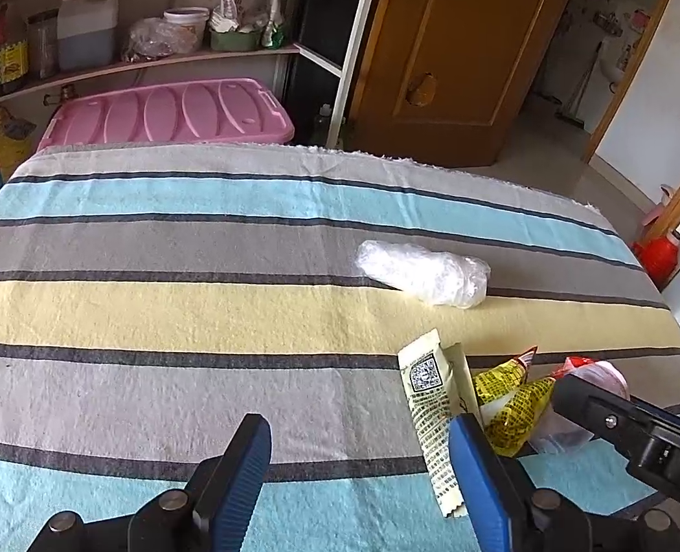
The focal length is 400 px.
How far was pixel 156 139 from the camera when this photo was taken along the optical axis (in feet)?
2.185

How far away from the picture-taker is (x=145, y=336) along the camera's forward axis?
17.0cm

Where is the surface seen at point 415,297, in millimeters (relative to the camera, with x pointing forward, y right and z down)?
(221, 42, 12)

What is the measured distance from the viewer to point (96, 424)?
135 mm

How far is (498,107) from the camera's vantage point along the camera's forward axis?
1376mm

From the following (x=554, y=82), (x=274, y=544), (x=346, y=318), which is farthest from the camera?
(x=554, y=82)

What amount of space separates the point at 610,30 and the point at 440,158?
9.261 ft

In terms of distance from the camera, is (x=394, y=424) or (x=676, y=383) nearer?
(x=394, y=424)

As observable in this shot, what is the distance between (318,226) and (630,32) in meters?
3.922

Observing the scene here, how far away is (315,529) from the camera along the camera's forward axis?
0.125 meters

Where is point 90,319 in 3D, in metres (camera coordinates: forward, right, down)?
(0.170, -0.125, 0.018)

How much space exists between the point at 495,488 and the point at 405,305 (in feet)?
0.475

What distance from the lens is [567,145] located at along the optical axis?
2.330 meters

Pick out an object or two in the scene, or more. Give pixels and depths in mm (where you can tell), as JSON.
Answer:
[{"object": "striped tablecloth", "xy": [122, 319], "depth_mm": 174}, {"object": "wooden door", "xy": [471, 15], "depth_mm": 1001}, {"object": "pink bin lid", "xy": [167, 115], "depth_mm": 743}, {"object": "red container", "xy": [659, 254], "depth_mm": 919}, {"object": "pale wrapper", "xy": [432, 416], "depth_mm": 154}, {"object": "crumpled clear plastic wad", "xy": [423, 274]}]

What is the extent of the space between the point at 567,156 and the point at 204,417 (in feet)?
8.645

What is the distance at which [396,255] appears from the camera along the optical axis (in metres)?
0.215

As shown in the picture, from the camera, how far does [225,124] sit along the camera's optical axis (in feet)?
2.425

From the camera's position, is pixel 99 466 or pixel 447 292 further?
pixel 447 292
